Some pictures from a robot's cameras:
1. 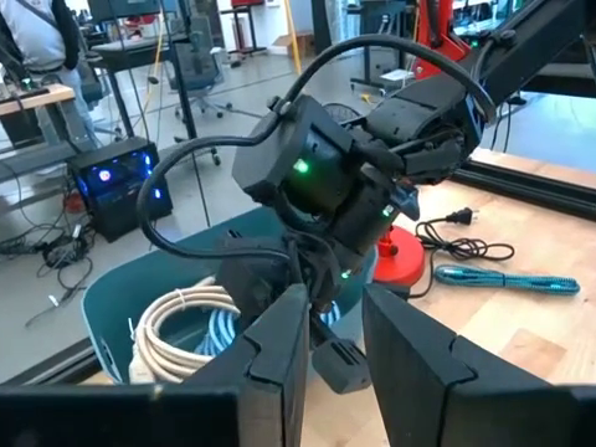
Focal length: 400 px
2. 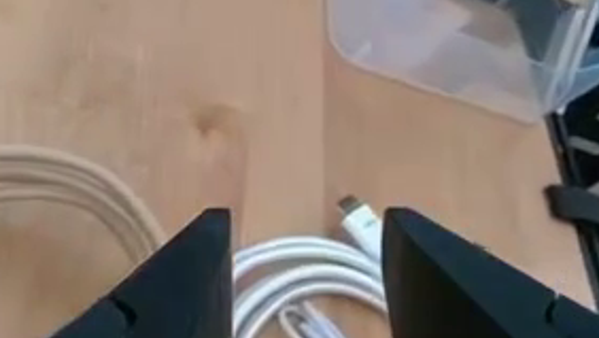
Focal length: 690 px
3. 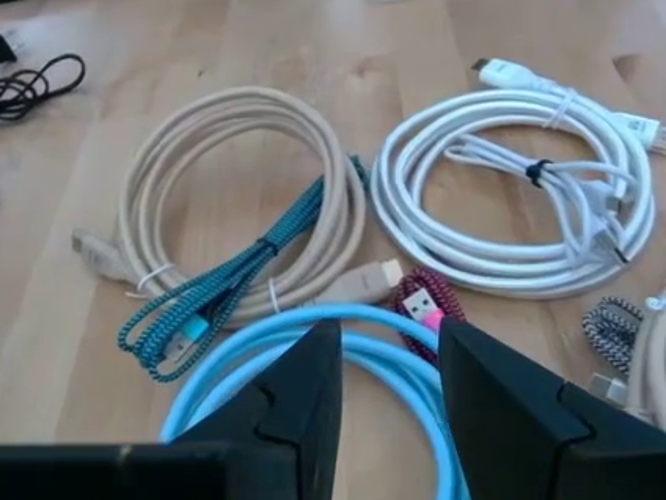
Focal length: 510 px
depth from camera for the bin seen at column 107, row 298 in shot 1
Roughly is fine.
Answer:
42 centimeters
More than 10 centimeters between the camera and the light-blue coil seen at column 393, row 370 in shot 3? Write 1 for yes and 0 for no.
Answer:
1
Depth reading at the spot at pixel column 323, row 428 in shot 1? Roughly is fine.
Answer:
38 centimeters
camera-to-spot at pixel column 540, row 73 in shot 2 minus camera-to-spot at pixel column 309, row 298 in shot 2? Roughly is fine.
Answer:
13 centimeters
